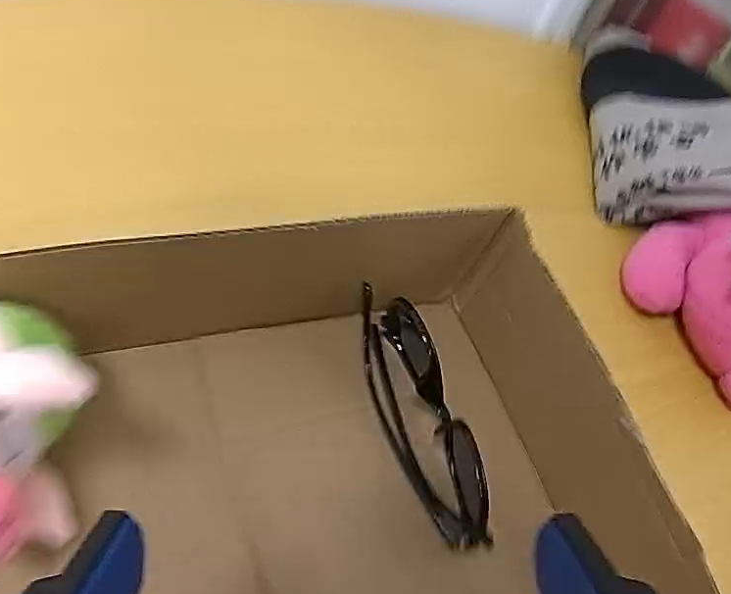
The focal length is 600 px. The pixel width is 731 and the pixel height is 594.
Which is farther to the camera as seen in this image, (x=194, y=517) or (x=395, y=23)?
(x=395, y=23)

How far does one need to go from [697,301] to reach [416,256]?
27.2 centimetres

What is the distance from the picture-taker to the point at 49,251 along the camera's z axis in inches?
8.51

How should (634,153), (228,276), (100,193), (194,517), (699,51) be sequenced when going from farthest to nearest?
1. (699,51)
2. (634,153)
3. (100,193)
4. (228,276)
5. (194,517)

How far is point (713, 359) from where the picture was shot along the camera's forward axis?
1.423 feet

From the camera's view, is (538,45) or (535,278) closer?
(535,278)

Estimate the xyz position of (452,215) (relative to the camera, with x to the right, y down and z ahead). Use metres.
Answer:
(0.045, -0.043, 0.309)

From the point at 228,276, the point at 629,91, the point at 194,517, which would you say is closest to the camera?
the point at 194,517

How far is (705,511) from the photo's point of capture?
35.9cm

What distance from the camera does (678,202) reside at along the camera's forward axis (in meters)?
0.508

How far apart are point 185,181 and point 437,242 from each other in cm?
18.5

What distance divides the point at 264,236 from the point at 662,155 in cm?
42.8

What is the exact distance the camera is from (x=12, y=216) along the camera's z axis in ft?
1.085

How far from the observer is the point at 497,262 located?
0.348 metres

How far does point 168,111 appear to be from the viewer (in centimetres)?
44.6

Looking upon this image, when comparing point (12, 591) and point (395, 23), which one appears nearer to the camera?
point (12, 591)

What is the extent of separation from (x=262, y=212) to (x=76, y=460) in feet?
0.698

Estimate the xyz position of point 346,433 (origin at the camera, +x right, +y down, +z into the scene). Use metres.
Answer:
(-0.010, 0.070, 0.302)

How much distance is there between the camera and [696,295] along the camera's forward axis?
44.5 centimetres

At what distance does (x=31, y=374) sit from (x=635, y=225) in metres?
0.560

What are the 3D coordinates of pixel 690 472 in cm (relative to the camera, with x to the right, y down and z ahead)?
(23.8, 12.2, 37.7)

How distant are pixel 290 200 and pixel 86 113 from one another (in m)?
0.180

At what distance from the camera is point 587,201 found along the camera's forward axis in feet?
1.839
